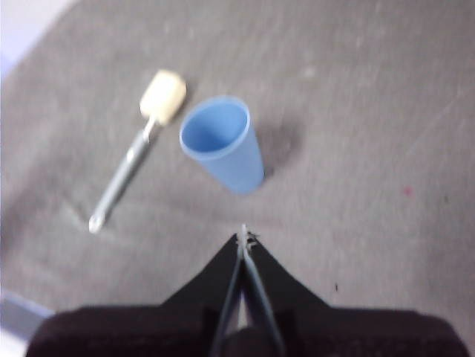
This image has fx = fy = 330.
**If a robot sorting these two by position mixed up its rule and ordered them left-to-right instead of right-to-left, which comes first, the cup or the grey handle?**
The grey handle.

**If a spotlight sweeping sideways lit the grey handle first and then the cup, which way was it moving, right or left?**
Right.

